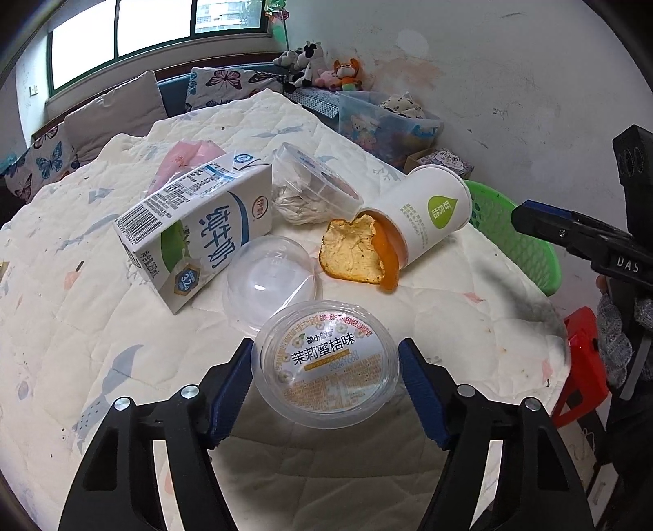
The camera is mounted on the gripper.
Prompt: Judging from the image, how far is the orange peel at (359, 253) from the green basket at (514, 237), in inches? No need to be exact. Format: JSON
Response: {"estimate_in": 18}

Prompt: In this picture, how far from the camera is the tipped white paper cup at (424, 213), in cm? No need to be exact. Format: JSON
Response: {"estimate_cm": 16}

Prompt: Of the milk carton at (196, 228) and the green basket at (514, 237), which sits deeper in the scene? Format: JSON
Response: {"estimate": "green basket"}

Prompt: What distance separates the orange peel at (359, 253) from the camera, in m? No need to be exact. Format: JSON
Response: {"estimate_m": 0.18}

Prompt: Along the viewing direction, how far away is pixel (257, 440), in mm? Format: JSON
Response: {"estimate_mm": 110}

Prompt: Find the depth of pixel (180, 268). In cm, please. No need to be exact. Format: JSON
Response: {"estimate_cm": 13}

